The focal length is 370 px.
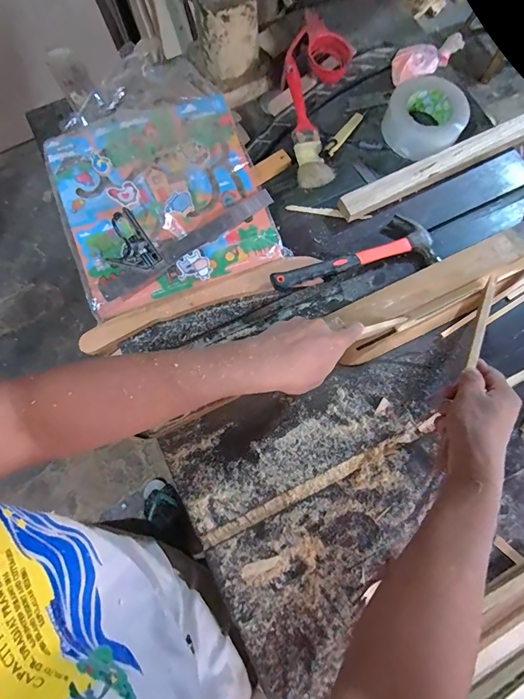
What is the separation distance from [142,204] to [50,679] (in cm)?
56.1

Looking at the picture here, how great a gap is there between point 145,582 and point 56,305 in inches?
57.92

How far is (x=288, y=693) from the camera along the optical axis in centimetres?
46.9

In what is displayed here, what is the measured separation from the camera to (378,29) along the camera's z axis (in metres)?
0.721

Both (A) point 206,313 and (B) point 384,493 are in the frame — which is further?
(A) point 206,313

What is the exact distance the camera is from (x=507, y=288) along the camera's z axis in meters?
0.593

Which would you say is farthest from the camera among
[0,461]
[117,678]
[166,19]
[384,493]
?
[166,19]

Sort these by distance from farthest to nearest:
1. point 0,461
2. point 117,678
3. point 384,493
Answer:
1. point 384,493
2. point 0,461
3. point 117,678

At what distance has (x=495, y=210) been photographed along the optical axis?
2.079ft

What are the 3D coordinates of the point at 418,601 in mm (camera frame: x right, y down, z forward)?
(133, 214, 316)

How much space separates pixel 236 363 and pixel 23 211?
1.726 meters

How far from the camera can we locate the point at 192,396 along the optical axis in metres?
0.361

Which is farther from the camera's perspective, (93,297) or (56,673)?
(93,297)

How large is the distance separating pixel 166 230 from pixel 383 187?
0.355m

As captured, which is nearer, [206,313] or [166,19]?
[206,313]

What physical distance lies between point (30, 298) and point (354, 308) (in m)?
1.461

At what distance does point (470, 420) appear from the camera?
396 mm

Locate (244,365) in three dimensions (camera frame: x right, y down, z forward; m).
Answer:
(-0.017, 0.015, 0.361)

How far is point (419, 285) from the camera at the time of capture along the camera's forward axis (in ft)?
1.829

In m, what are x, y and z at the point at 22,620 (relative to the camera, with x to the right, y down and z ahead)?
(-0.159, 0.179, 0.247)

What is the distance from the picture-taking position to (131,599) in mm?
337

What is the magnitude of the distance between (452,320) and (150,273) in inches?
18.43

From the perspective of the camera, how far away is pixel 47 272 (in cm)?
154.4
